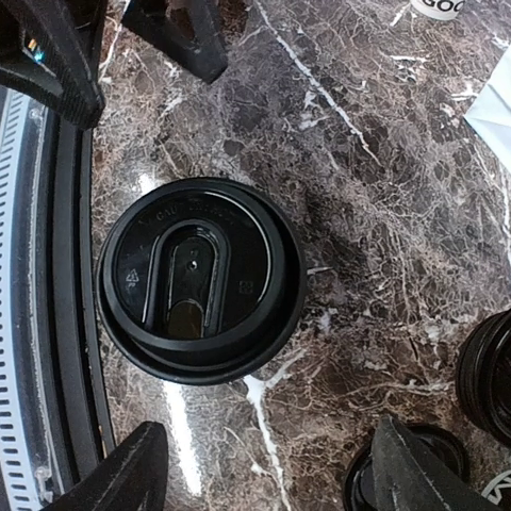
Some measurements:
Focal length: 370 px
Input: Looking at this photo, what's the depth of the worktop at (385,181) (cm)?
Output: Its depth is about 27.5 centimetres.
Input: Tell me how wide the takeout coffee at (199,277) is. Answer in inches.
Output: Probably around 3.3 inches.
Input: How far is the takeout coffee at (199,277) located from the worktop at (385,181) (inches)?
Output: About 7.7 inches apart.
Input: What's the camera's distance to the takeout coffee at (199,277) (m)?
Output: 0.136 metres.
